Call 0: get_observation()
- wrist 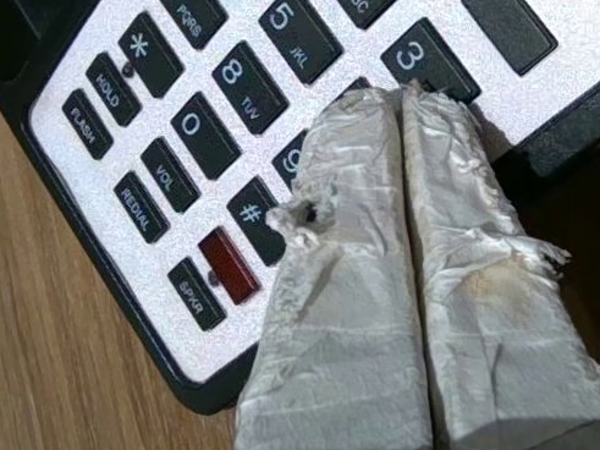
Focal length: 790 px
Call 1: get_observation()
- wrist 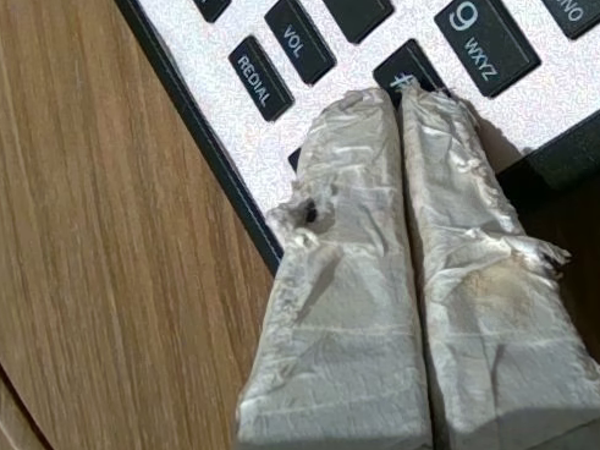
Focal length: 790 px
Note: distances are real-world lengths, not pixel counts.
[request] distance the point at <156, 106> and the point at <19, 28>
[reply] 6.0 centimetres
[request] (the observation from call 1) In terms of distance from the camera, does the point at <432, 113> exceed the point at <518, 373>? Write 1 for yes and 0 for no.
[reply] 1
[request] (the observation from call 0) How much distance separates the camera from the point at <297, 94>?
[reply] 13.7 centimetres
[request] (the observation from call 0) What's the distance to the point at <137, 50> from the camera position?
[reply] 15.8 centimetres
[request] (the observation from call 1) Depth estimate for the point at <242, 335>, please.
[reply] 21.2 centimetres
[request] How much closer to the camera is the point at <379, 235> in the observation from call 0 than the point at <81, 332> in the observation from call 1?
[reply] 16.0 centimetres
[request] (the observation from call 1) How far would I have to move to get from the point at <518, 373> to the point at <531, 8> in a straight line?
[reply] 5.4 centimetres
